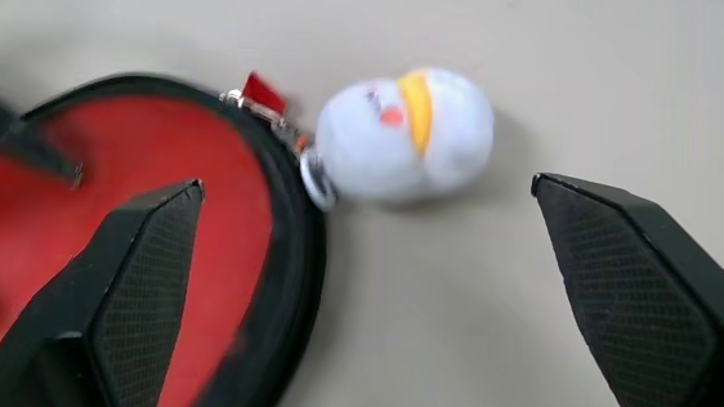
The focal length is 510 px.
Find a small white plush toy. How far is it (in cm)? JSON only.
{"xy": [402, 139], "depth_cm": 18.2}
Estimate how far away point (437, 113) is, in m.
0.184
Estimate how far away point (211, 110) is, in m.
0.221
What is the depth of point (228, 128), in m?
0.216
